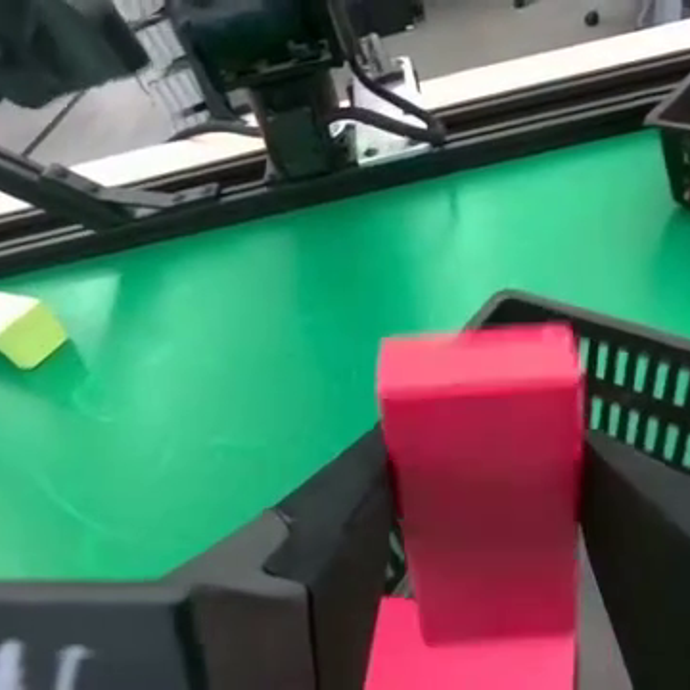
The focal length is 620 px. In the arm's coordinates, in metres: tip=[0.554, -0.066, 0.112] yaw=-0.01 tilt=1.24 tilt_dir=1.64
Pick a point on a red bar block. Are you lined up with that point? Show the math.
Red bar block: pixel (482, 451)
Spot straight below the gripper: (483, 452)
Gap right in the picture ~ 0.001 m
Gap up in the picture ~ -0.011 m
Picture right, in the arm's axes = (cos(yaw), sin(yaw)) = (cos(-0.01), sin(-0.01)) = (1.000, -0.010)
Picture up, in the arm's axes = (-sin(yaw), cos(yaw)) = (0.010, 1.000)
Move = gap right * picture right + gap up * picture up = 0.001 * (1.000, -0.010) + (-0.011) * (0.010, 1.000) = (0.001, -0.011) m
New position = tip + move = (0.554, -0.066) + (0.001, -0.011) = (0.555, -0.077) m
Length of the move = sqrt(0.001**2 + (-0.011)**2) = 0.011 m
Lined up (within 0.02 m)? 0.011 < 0.02, so yes
